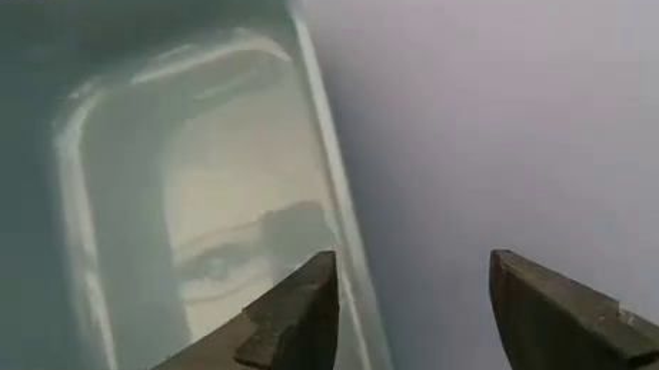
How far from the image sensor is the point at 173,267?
0.466 ft

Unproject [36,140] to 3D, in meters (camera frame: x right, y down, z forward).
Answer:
(-0.091, -0.014, 0.152)

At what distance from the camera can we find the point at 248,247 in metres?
0.135

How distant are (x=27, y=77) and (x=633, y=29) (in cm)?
17.0

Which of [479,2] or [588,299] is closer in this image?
[588,299]

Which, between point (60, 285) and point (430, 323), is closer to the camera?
point (430, 323)

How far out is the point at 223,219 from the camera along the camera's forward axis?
13.9cm

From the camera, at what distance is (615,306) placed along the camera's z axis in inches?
2.73

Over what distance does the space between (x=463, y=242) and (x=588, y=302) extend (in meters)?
0.045

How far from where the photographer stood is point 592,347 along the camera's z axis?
0.061 metres

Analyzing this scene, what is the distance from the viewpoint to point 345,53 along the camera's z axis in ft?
0.433

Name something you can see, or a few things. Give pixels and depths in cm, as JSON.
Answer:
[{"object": "teal bin", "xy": [123, 222], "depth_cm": 14.9}]

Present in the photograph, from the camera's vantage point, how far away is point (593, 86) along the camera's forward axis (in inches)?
4.34

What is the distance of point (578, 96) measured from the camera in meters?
0.111

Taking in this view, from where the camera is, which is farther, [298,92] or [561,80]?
[298,92]

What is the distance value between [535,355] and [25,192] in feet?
0.485

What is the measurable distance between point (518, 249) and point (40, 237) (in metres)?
0.139

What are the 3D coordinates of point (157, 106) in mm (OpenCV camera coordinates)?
(-53, -24, 150)
